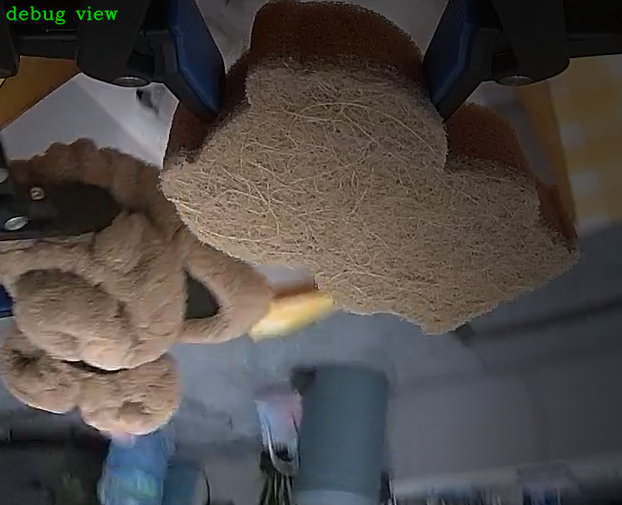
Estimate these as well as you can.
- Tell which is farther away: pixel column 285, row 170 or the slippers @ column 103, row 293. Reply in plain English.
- The slippers @ column 103, row 293 are more distant.
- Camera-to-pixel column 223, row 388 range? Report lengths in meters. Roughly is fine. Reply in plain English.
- Its depth is about 2.0 meters.
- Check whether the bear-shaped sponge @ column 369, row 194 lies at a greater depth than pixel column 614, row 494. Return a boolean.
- False
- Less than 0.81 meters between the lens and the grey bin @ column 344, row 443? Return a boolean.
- False
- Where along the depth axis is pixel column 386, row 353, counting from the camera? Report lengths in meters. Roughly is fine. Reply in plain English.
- 1.6 meters from the camera.
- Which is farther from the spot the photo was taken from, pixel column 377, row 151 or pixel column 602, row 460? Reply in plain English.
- Pixel column 602, row 460 sits farther back.
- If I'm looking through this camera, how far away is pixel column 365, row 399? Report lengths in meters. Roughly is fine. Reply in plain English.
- 1.7 meters or so.
